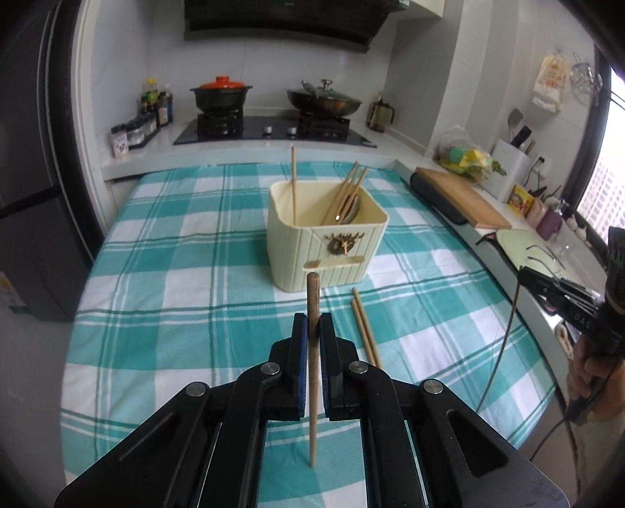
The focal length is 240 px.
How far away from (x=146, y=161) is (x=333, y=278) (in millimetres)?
648

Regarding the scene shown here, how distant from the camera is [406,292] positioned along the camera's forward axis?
400 mm

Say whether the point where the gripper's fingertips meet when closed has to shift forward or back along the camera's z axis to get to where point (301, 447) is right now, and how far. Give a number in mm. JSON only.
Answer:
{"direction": "forward", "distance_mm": 77}

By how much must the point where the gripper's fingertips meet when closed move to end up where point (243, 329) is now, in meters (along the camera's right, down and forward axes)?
(-0.091, 0.061, 0.179)

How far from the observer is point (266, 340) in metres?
0.30

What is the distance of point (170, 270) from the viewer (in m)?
0.36

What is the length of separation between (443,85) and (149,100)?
4.081ft

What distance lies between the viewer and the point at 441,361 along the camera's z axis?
30.7cm

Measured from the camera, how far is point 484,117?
2.320ft

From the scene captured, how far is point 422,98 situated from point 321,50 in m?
0.55

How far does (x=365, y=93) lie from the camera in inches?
42.88

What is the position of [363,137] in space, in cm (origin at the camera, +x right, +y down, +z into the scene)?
(23.8, -54.2, 96.4)

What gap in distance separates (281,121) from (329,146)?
352 mm

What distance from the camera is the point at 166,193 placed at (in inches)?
20.69

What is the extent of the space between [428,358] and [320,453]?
0.21m

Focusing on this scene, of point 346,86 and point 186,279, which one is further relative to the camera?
point 346,86

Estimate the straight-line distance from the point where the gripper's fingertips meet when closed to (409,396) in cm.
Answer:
7.7

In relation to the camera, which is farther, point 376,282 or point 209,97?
point 209,97

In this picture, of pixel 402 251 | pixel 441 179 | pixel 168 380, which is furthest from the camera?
pixel 441 179

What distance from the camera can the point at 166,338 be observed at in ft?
0.90

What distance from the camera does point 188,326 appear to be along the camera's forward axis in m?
0.29

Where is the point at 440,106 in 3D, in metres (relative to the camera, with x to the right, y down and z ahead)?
(0.540, -0.633, 0.746)

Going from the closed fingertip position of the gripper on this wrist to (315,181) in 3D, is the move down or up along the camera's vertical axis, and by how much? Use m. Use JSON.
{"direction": "up", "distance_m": 0.162}

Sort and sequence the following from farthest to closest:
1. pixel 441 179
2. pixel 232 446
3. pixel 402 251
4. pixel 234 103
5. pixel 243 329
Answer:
pixel 234 103 → pixel 441 179 → pixel 402 251 → pixel 243 329 → pixel 232 446

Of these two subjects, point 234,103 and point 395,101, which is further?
point 395,101

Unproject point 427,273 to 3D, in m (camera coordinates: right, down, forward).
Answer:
(0.235, 0.029, 0.447)

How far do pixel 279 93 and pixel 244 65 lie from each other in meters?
0.25
